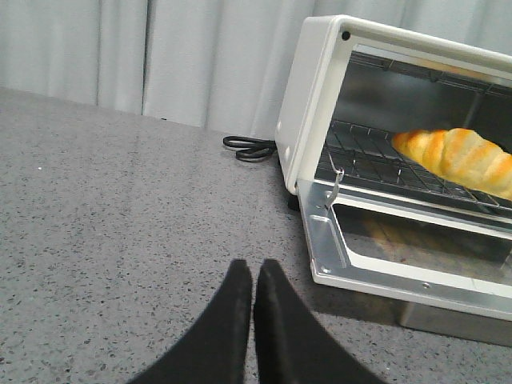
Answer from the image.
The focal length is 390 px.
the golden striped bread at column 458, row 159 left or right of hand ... right
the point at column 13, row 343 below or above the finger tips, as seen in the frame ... below
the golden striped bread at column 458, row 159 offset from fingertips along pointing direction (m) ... 0.268
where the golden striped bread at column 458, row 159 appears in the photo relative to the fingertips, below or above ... above
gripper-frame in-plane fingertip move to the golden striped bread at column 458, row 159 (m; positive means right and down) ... (0.200, 0.049)
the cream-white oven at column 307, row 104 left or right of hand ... right
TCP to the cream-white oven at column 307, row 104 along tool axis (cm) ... 29.0
